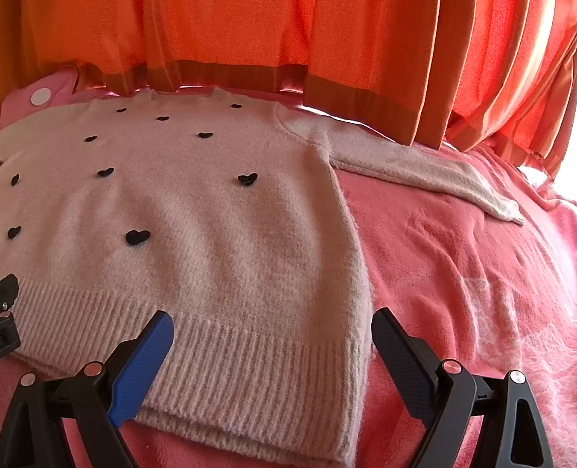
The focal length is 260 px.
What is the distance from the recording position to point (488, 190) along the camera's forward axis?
0.377 metres

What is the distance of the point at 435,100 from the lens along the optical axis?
1.357 ft

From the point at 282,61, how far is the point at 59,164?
454 mm

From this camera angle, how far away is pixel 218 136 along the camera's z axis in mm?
313

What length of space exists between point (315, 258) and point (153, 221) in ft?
0.410

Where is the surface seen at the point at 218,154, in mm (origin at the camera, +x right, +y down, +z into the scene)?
(-76, -88, 276)

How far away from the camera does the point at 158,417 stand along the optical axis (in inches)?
3.77

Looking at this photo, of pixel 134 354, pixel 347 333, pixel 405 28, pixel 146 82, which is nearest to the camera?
pixel 134 354

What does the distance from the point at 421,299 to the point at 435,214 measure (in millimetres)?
145

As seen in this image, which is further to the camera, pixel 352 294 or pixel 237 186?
pixel 237 186

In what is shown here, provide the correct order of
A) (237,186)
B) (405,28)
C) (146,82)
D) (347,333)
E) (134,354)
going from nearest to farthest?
(134,354) → (347,333) → (237,186) → (405,28) → (146,82)

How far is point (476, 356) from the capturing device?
17.4 centimetres

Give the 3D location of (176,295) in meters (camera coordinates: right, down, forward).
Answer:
(-0.068, 0.037, 0.146)

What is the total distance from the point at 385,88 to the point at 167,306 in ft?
1.638

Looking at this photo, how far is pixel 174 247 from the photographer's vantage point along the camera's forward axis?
17.0 cm

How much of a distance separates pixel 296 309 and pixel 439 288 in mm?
154

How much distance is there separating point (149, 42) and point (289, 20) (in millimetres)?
280

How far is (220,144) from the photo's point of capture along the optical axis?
0.295 metres

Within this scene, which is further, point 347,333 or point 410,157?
point 410,157

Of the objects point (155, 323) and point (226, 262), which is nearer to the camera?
point (155, 323)

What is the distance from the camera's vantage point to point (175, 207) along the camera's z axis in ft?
0.652

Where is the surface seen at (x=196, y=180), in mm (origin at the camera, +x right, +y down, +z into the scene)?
(-85, -50, 231)

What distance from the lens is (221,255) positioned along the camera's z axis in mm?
176
